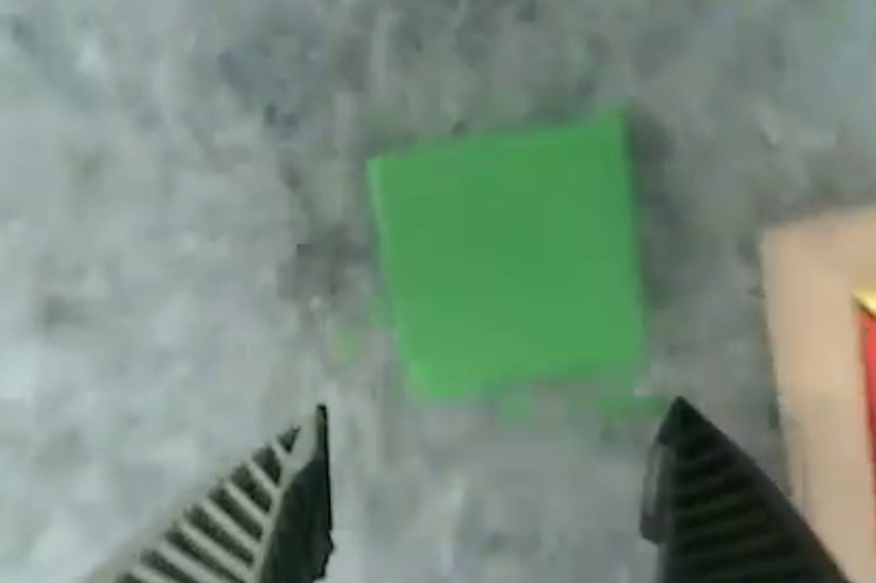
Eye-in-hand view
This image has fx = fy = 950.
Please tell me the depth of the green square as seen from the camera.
13.0 centimeters
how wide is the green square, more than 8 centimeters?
Nope
